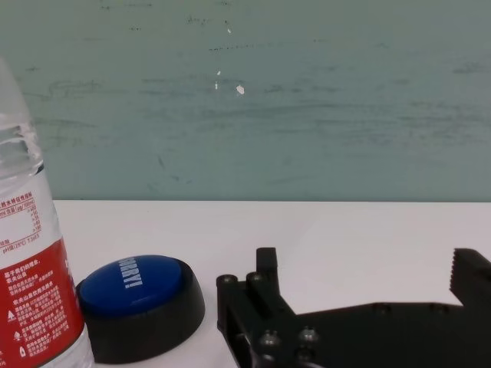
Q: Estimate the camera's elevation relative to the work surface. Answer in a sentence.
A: The camera is 7.4 inches above the work surface.
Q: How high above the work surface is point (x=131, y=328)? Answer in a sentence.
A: Measured up from the work surface, point (x=131, y=328) is at 1.0 inches.
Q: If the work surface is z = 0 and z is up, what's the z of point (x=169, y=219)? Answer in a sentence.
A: Point (x=169, y=219) is 0.0 inches above the work surface.
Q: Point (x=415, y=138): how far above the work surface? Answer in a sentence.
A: Relative to the work surface, the height of point (x=415, y=138) is 2.5 inches.
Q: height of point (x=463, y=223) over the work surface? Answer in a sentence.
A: Relative to the work surface, the height of point (x=463, y=223) is 0.0 inches.
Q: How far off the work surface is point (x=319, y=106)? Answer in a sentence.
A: Measured up from the work surface, point (x=319, y=106) is at 4.0 inches.
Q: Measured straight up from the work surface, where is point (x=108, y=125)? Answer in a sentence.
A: Point (x=108, y=125) is 3.6 inches above the work surface.
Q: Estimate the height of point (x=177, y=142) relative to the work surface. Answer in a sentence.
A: Measured up from the work surface, point (x=177, y=142) is at 2.7 inches.
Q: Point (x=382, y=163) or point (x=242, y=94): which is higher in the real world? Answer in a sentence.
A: The one that's higher is point (x=242, y=94).
